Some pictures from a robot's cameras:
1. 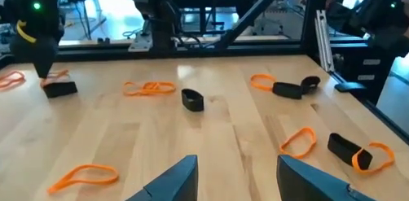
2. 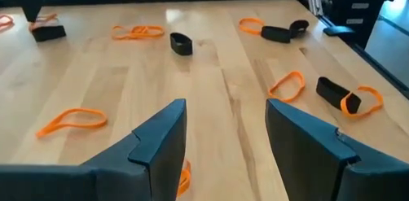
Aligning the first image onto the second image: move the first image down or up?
Up.
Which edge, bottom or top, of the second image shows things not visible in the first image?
Bottom.
